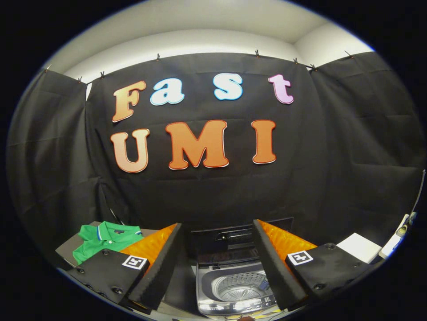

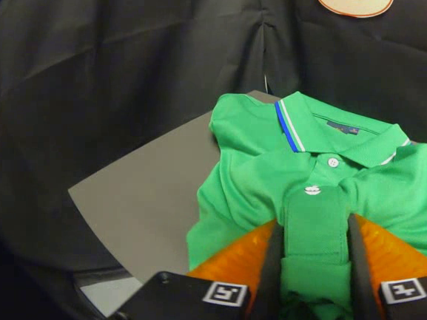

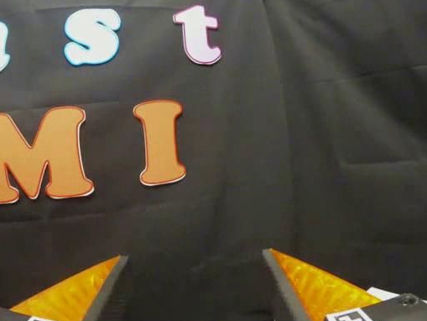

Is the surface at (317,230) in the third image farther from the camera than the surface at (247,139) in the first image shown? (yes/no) yes
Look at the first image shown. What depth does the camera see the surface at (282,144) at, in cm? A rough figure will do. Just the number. 90
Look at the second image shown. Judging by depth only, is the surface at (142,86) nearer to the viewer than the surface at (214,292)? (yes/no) no
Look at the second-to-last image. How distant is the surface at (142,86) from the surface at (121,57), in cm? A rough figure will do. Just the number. 14
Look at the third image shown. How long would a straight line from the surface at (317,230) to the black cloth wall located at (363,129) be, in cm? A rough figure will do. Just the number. 50
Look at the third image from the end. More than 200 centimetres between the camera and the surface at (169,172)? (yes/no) no
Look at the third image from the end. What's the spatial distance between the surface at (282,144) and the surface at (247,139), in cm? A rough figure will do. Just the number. 25
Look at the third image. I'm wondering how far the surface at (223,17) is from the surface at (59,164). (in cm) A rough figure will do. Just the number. 92
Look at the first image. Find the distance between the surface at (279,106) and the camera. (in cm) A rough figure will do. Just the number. 88
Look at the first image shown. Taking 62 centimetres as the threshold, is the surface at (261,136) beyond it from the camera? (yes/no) yes
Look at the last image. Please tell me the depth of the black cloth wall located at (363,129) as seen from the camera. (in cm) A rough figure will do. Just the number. 88
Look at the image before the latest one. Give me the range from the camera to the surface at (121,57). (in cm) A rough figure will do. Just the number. 64
